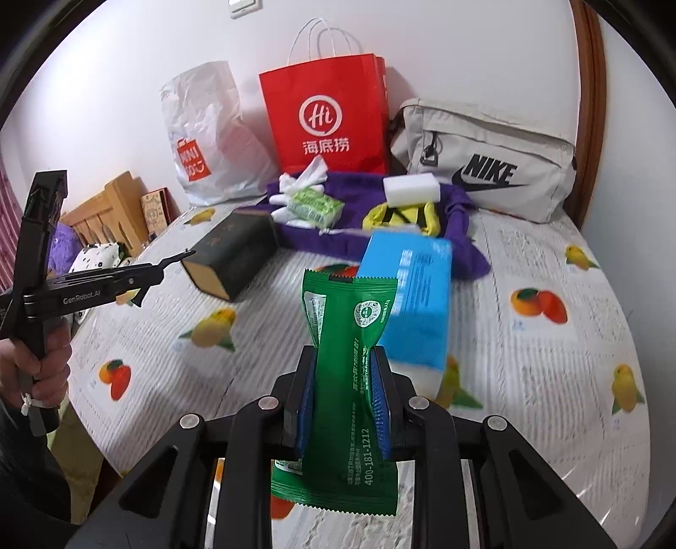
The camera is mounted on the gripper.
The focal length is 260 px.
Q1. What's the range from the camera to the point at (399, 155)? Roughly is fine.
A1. It's about 0.45 meters away.

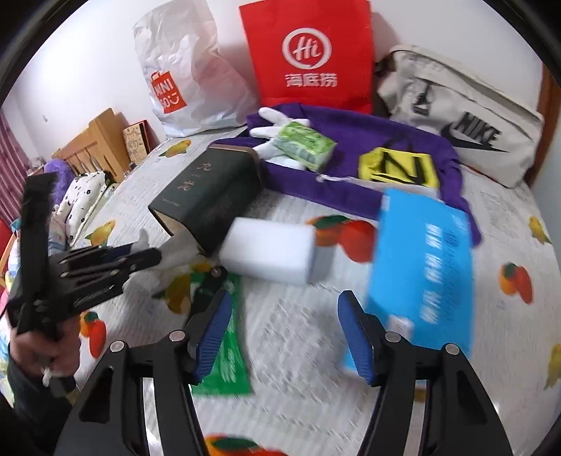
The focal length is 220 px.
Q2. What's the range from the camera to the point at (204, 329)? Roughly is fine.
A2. It's about 0.08 meters away.

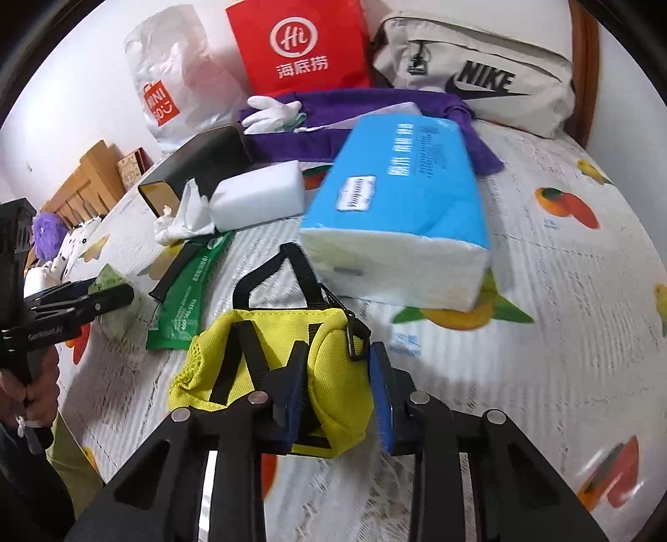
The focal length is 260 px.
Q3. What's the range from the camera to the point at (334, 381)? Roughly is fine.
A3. It's about 0.10 meters away.

